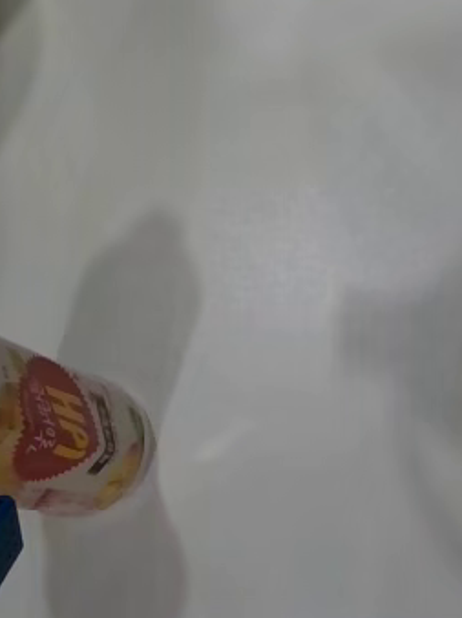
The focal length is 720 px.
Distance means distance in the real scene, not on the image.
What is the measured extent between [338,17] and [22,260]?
0.739 ft

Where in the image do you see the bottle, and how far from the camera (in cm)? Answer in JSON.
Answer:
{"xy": [52, 428], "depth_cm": 27.5}

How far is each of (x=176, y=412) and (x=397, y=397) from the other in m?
0.110

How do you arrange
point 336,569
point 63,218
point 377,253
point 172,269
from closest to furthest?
point 336,569, point 377,253, point 172,269, point 63,218

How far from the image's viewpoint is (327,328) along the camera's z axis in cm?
35.2

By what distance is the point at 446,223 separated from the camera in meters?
0.349

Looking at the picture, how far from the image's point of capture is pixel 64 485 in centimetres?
30.5

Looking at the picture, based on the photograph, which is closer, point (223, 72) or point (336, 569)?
point (336, 569)

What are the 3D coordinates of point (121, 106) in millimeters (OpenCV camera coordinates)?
(-64, -118, 427)

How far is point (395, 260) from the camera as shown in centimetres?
35.1

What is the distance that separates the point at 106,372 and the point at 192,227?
0.089 metres

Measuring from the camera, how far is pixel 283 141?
389 millimetres

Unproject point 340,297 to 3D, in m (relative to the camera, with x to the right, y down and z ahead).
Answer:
(0.055, -0.006, 0.354)

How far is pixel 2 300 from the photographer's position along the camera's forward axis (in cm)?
41.2

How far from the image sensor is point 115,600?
0.345 meters

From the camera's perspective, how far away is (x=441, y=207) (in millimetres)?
352

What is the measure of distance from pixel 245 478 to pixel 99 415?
77mm

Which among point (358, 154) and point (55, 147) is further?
point (55, 147)
